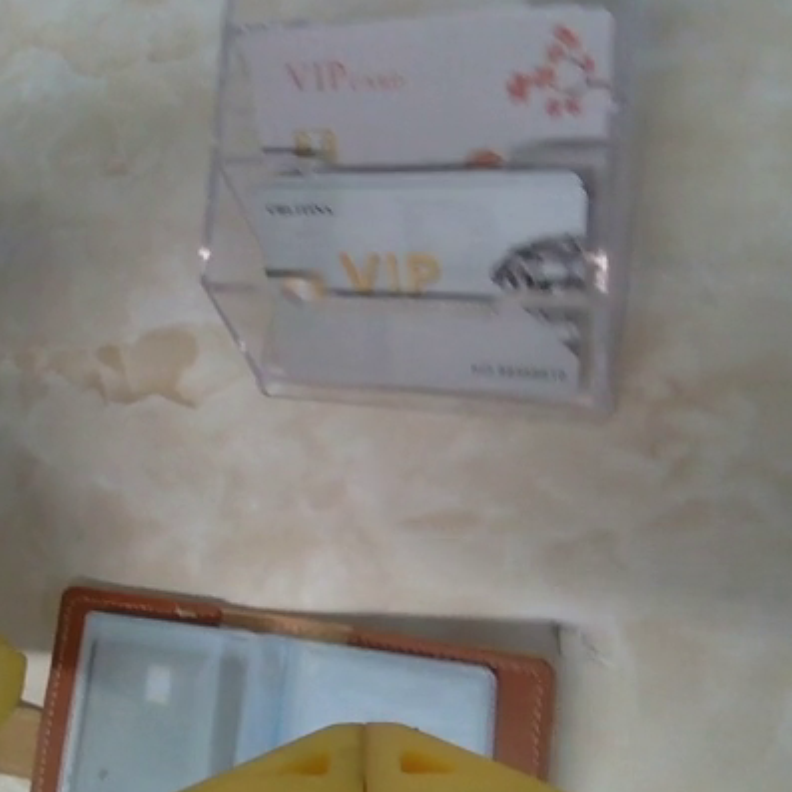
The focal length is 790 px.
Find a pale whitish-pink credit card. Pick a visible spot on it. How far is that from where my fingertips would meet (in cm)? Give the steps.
Where the fingertips would meet: pixel (368, 763), depth ~ 9.3 cm
Pale whitish-pink credit card: pixel (485, 84), depth ~ 18.6 cm
Ahead = object depth - fingertip depth = 18.6 - 9.3 = 9.3 cm
Right of the fingertips ~ 2.9 cm
Down from the fingertips ~ -12.7 cm
Straight-line distance = sqrt(ahead**2 + right**2 + down**2) = sqrt(9.3**2 + 2.9**2 + (-12.7)**2) = 16.0 cm
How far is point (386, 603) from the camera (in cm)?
22.3
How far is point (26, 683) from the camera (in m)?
0.258
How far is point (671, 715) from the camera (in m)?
0.195
